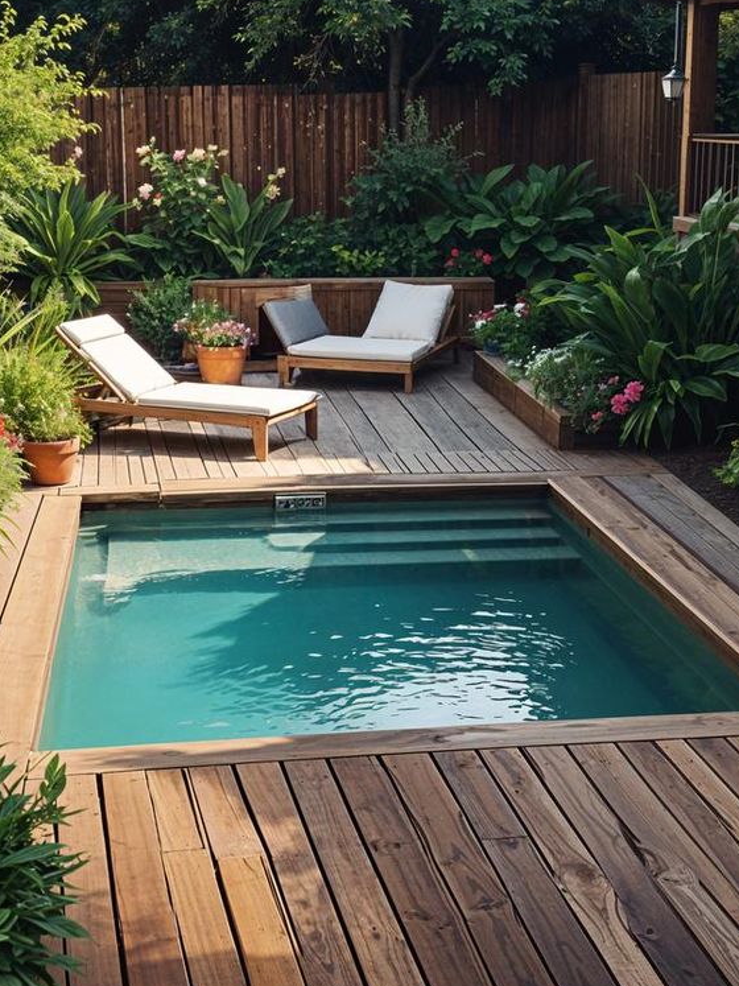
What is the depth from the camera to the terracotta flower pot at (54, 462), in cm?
841.4
